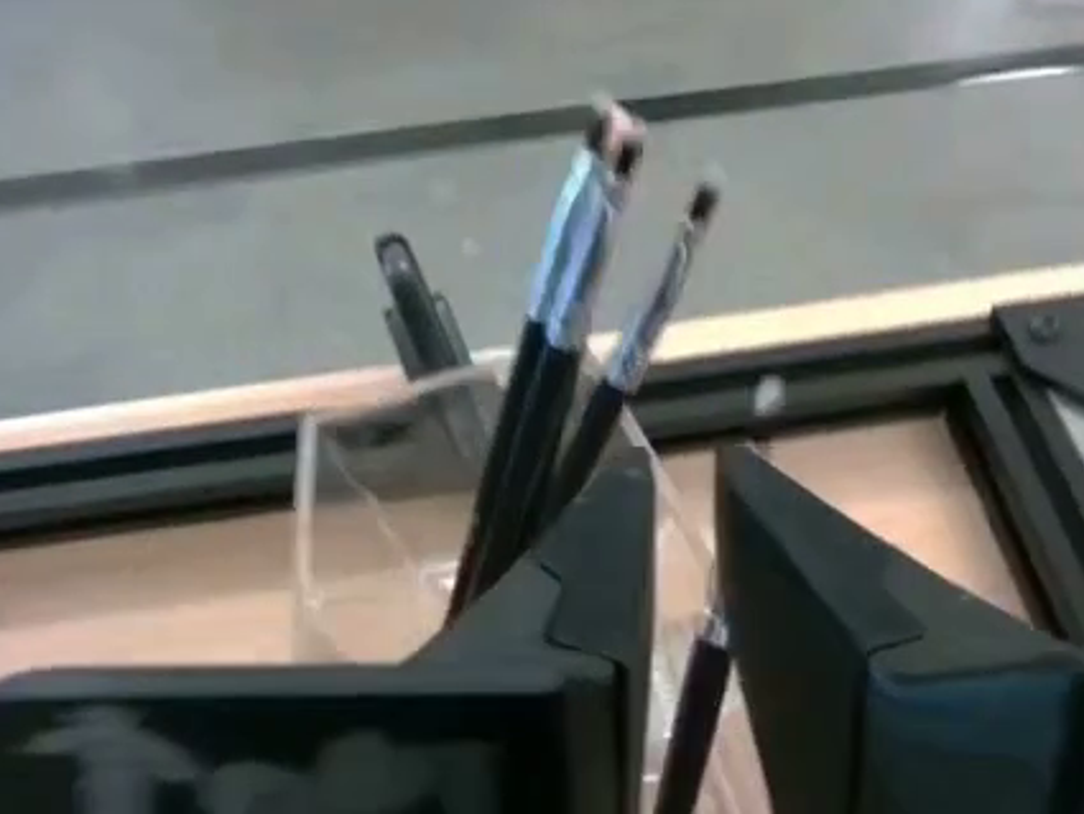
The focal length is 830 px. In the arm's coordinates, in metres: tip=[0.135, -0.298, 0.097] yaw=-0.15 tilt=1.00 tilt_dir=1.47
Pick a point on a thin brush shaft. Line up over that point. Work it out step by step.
Thin brush shaft: pixel (710, 659)
Going straight down, the gripper lands at: (698, 694)
Error right in the image ~ 0.000 m
Error up in the image ~ -0.015 m (as if seen from straight overhead; perspective puts the point's pixel above the landing spot)
Image right, in the arm's axes = (cos(yaw), sin(yaw)) = (cos(-0.15), sin(-0.15)) = (0.989, -0.149)
Image up, in the arm's axes = (-sin(yaw), cos(yaw)) = (0.149, 0.989)
Move = error right * image right + error up * image up = 0.000 * (0.989, -0.149) + (-0.015) * (0.149, 0.989) = (-0.002, -0.015) m
Goal = tip + move = (0.135, -0.298) + (-0.002, -0.015) = (0.133, -0.313) m
Distance to move = sqrt((-0.002)**2 + (-0.015)**2) = 0.015 m
Lined up before the move (within 0.02 m)? 0.015 < 0.02, so yes
